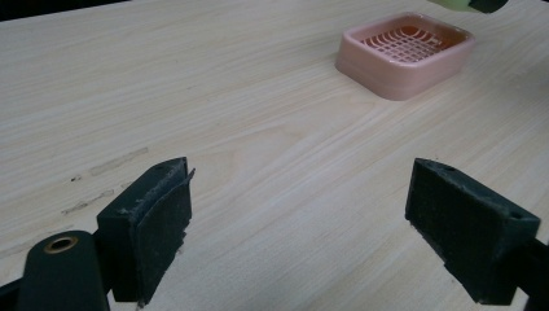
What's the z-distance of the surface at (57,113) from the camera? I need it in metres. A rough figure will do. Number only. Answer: 0.23
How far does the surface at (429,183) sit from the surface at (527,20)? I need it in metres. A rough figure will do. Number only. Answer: 0.48
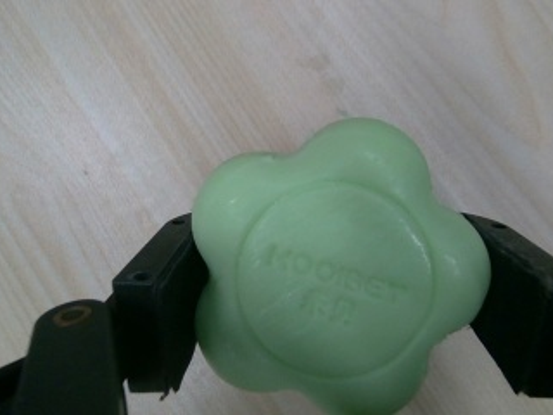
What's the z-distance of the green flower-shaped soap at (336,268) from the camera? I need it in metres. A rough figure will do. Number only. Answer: 0.07
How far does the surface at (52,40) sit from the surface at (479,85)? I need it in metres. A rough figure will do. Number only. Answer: 0.16
